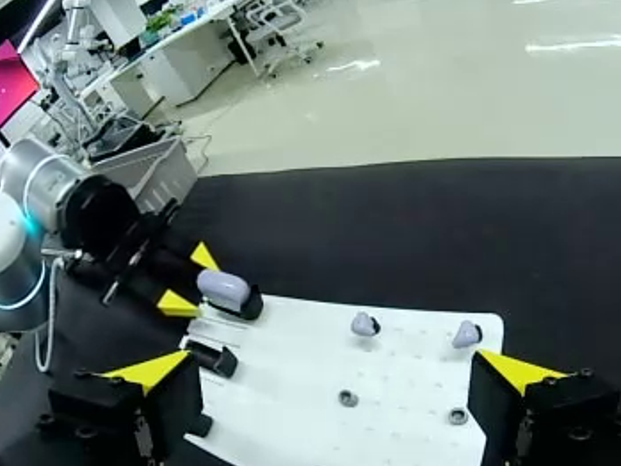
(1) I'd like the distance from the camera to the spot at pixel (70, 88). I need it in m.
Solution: 2.434m
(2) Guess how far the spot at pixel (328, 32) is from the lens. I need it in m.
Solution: 3.456m
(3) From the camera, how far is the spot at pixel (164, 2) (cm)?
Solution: 507.2cm
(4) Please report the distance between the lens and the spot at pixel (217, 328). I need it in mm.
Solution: 359mm
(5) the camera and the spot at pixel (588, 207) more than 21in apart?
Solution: No
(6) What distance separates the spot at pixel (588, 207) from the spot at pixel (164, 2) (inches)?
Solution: 263.7in
